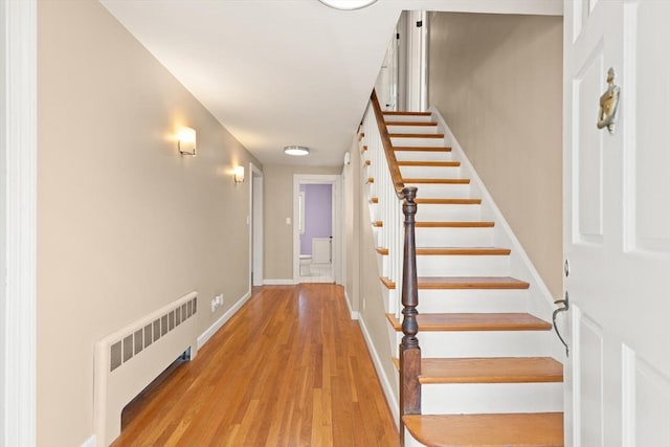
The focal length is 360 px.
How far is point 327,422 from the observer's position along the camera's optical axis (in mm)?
2002

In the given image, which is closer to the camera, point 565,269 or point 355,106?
point 565,269

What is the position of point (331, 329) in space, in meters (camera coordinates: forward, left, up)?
(3.79, 0.04, -1.12)

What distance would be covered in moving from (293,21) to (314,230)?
9072mm

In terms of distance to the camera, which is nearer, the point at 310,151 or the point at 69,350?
the point at 69,350

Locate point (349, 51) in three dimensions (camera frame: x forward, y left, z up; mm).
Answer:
(2225, -88, 1067)

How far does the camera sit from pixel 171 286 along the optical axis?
2.62 metres

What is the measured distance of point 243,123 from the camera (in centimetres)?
378

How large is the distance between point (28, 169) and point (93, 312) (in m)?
0.74

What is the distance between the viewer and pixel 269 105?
322 cm

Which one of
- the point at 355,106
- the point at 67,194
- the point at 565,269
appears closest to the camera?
the point at 565,269

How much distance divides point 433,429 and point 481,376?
0.34 metres

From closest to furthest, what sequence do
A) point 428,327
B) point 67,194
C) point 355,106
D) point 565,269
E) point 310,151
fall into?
point 565,269
point 67,194
point 428,327
point 355,106
point 310,151

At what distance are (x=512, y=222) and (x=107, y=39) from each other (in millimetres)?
2605

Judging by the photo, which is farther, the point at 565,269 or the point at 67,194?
the point at 67,194

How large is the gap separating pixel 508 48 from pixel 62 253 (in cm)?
285

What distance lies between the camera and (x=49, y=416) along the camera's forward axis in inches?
56.6

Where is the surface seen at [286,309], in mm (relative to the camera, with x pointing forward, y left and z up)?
(4668, 635, -1119)

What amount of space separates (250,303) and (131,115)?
11.3 ft

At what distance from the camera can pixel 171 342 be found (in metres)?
2.46

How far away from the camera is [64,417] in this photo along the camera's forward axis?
1.52 meters

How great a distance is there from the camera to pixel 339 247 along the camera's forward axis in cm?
656

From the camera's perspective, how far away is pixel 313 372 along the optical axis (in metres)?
2.68
